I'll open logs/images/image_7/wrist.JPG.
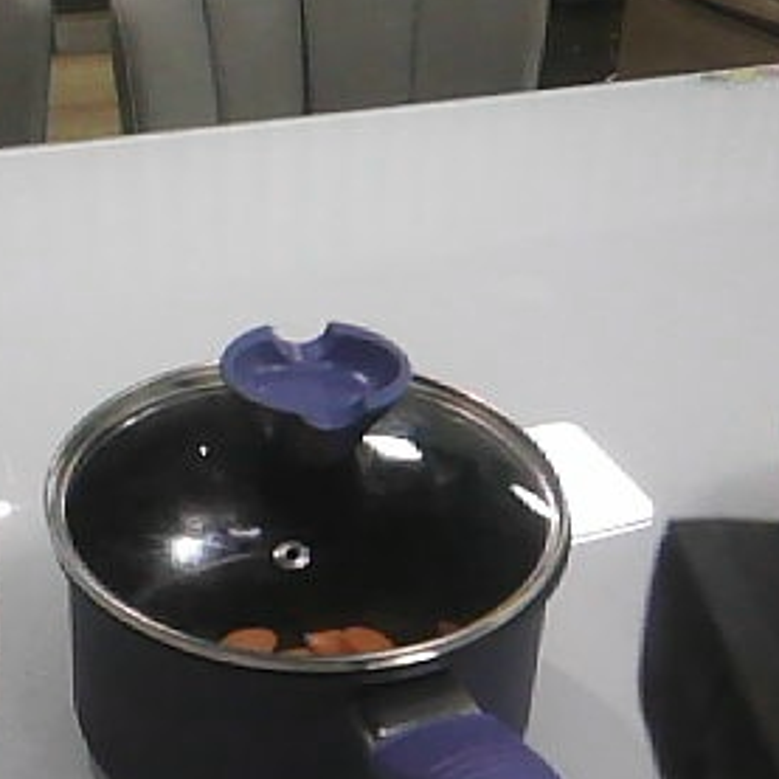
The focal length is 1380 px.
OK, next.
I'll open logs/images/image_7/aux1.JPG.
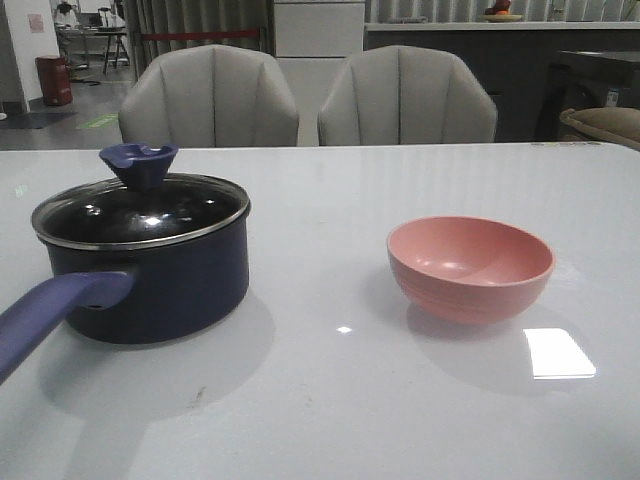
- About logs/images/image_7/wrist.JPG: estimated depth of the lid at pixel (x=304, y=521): 17.1 inches
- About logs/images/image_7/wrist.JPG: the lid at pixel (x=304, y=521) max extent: 6.6 inches
